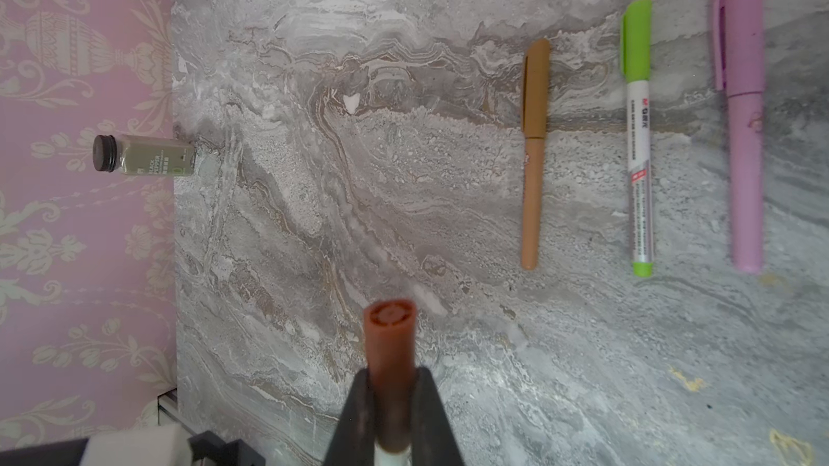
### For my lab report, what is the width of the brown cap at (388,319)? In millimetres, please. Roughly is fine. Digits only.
11

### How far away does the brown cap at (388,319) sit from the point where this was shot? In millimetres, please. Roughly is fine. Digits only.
82

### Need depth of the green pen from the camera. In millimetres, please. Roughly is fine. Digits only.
192

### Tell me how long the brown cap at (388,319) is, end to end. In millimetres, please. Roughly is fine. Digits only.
36

